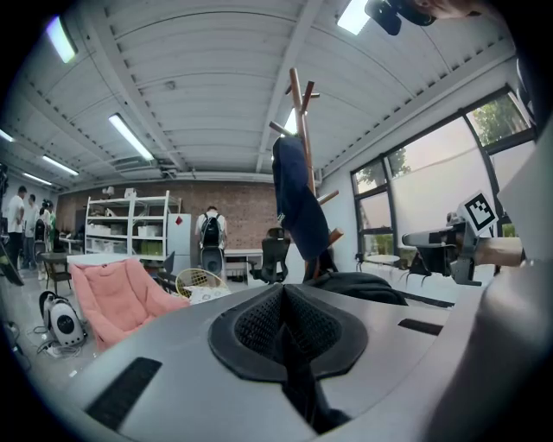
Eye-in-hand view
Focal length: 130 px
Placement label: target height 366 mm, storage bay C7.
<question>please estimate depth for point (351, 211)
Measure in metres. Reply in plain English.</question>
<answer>From the look of it, point (351, 211) is 2.91 m from the camera.</answer>
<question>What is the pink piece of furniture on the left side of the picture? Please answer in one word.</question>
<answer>Chair</answer>
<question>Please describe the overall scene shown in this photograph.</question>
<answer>The photograph shows a spacious indoor workspace with a white beamed ceiling, bright strip lights and a brick wall at the back. Seating, white shelving and a wooden stand with dark fabric hanging from it are visible, and several people are standing in the background. Large windows line the right side, and part of the gripper occupies the foreground.</answer>
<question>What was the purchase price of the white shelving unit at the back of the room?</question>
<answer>The purchase price of the shelving unit cannot be determined from the photograph.</answer>
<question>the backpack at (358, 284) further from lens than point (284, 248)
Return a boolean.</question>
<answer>False</answer>
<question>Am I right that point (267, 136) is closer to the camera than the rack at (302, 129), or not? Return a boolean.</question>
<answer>False</answer>
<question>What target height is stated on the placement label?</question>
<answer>The stated target height is 366 mm.</answer>
